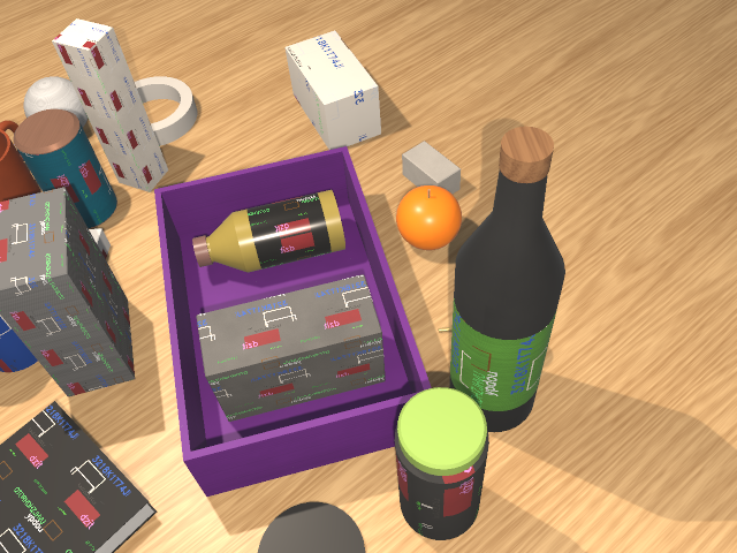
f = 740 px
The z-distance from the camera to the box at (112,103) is 743 mm.
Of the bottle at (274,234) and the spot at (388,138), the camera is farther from the spot at (388,138).
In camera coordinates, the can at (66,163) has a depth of 740 mm.
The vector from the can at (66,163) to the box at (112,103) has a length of 76 mm.
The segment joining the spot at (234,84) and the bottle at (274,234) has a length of 325 mm.
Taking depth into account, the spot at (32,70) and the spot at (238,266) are 502 mm apart.
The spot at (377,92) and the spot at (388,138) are 64 mm apart.
